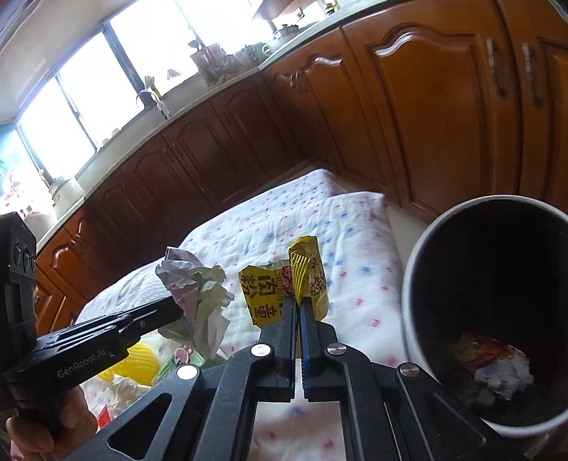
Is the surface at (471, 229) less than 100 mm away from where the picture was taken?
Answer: no
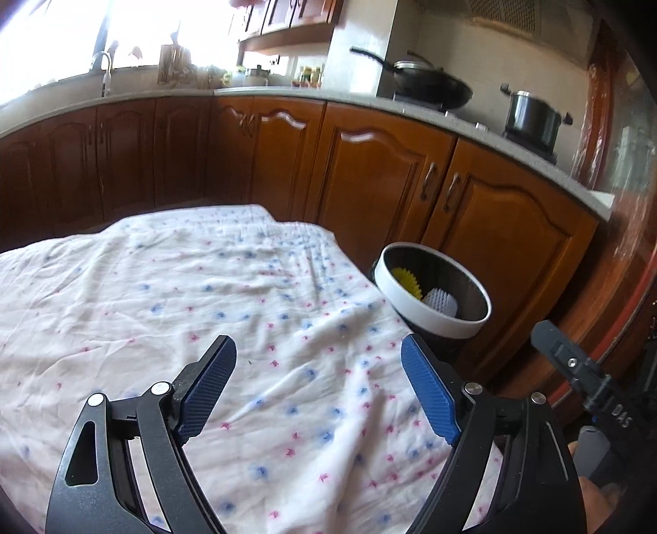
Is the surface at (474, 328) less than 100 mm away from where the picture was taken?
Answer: no
